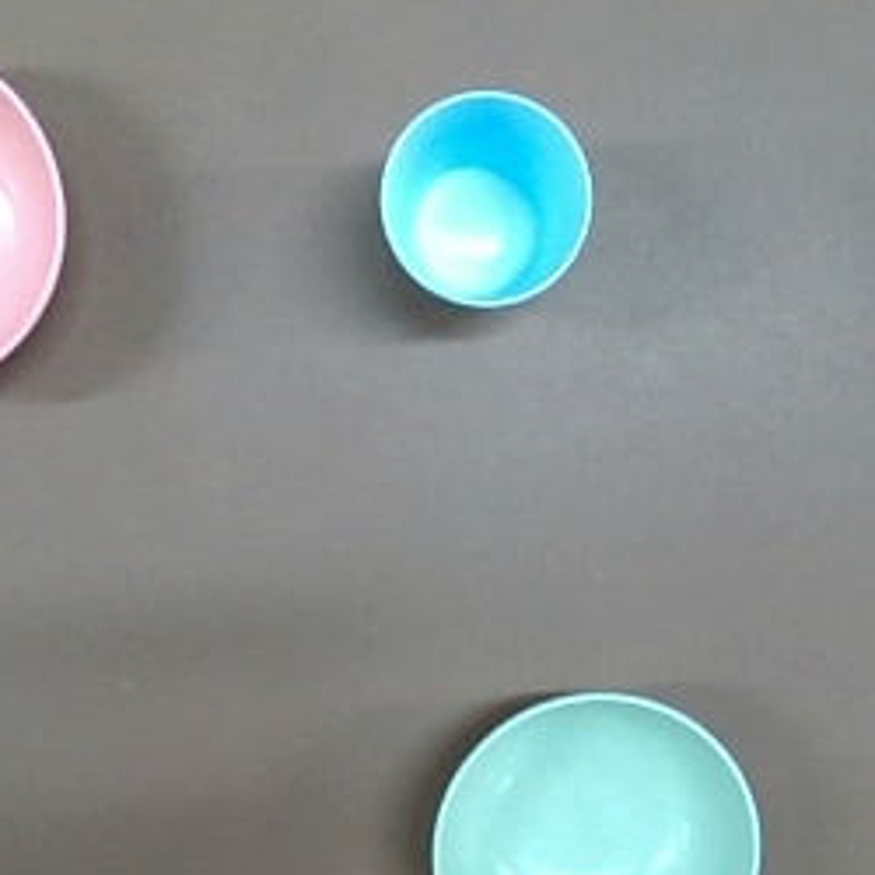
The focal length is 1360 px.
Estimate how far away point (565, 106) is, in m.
0.56
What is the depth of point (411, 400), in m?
0.58
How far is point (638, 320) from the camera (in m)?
0.58
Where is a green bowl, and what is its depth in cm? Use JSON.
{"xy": [593, 827], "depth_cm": 60.2}
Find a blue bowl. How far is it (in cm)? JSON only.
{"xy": [484, 187], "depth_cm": 56.3}
